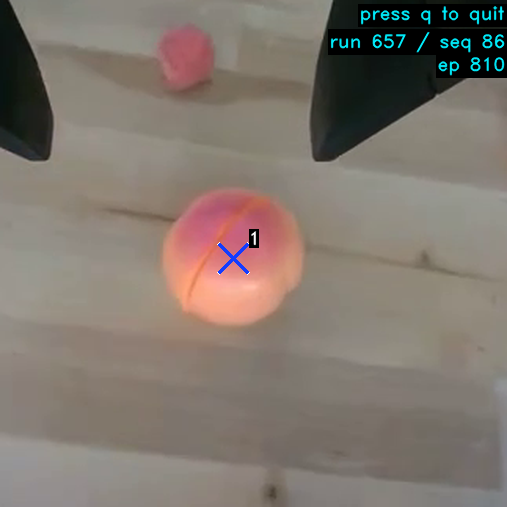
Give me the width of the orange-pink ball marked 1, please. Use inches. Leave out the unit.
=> 2.0
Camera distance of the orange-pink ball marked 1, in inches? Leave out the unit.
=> 6.9
